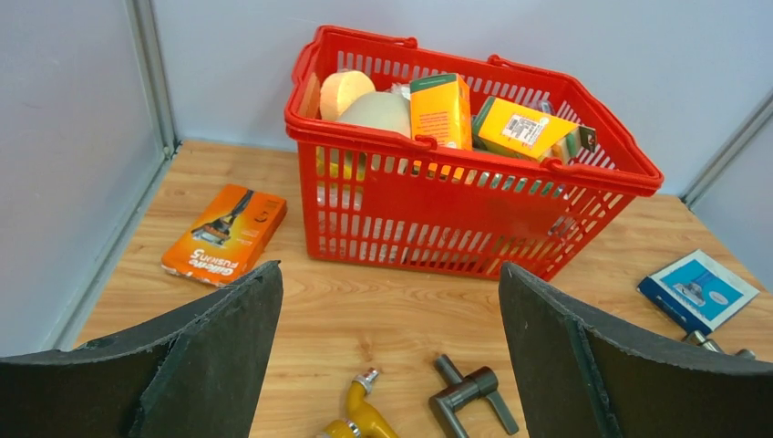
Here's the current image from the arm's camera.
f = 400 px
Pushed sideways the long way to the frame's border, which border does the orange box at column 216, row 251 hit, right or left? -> right
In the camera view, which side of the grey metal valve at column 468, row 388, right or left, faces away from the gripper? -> right
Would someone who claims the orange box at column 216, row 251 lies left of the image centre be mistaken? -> no
